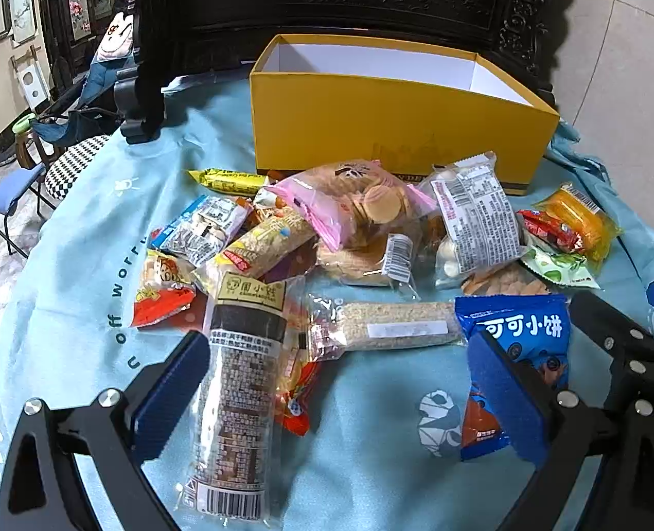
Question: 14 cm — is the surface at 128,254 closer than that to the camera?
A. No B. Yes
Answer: A

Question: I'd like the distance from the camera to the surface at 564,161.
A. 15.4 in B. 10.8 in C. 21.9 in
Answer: A

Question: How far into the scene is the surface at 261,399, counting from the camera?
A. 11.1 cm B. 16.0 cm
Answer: B

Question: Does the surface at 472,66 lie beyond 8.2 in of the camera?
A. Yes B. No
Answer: A

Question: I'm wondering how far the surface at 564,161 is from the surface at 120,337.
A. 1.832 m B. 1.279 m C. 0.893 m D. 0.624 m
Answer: D

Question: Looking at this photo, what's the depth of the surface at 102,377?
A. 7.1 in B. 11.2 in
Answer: A

